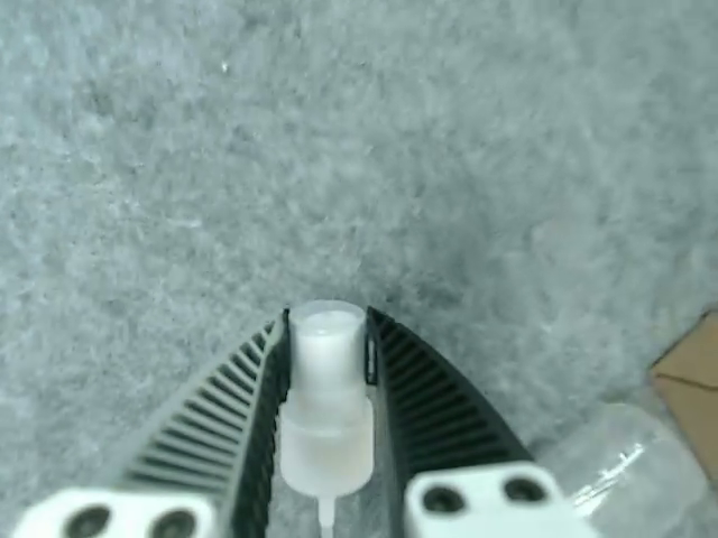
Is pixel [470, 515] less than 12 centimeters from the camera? yep
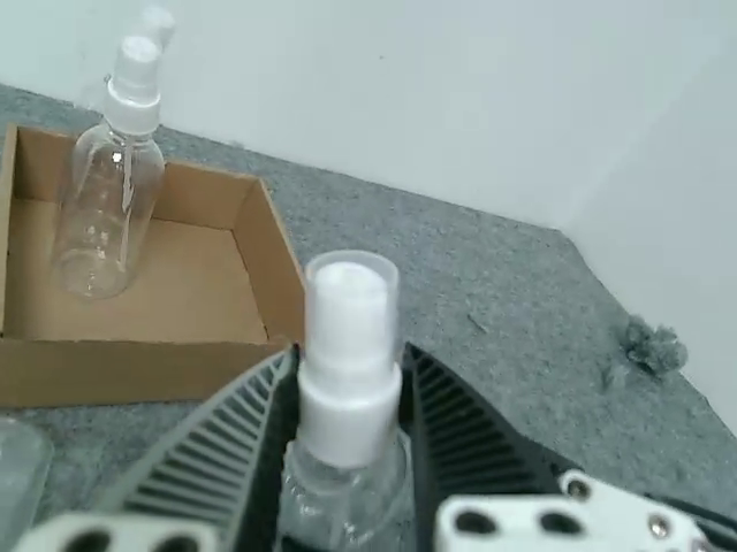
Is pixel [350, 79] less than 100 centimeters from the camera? yep
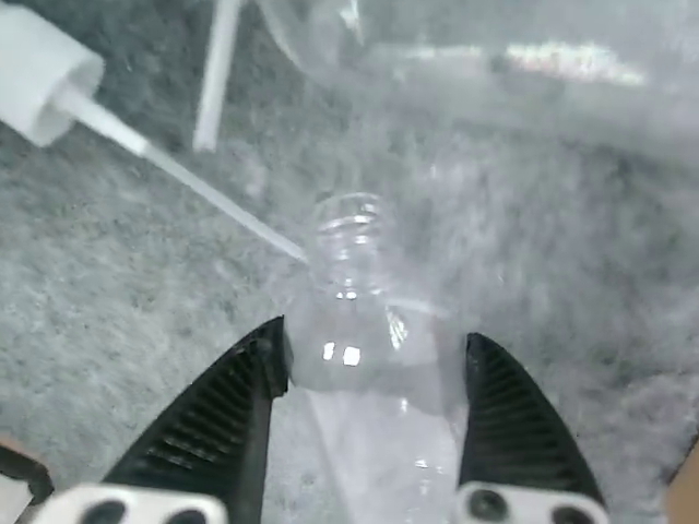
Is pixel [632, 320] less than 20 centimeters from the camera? yep
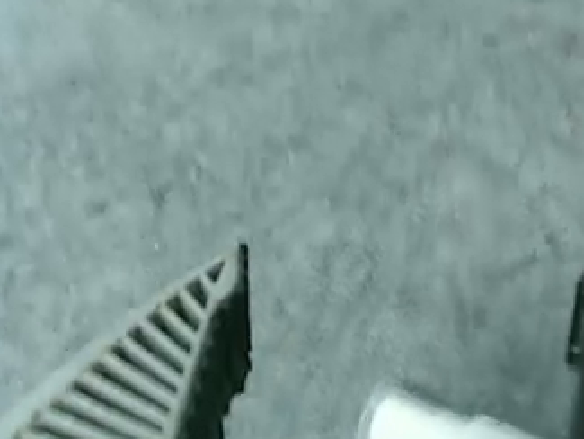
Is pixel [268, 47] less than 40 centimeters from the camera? yep
